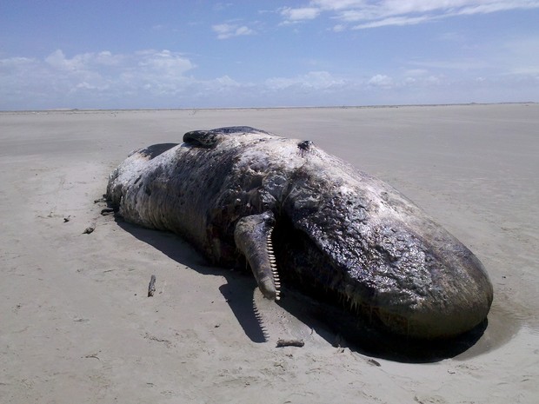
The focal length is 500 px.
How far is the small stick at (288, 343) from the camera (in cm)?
369.5
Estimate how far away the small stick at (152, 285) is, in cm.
457.8
